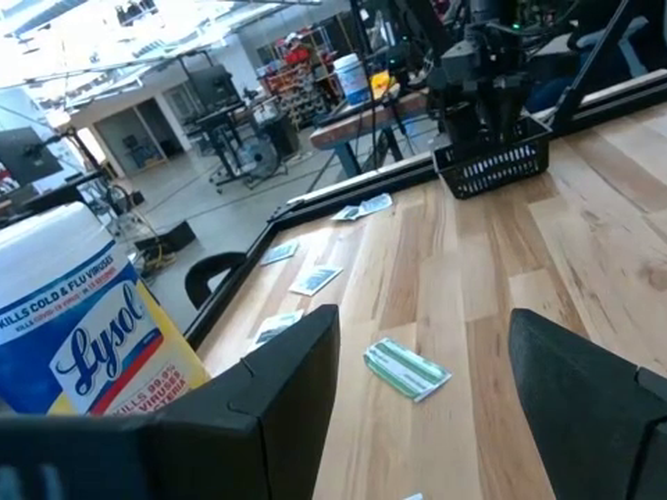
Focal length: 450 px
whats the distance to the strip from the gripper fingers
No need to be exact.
Roughly 266 millimetres
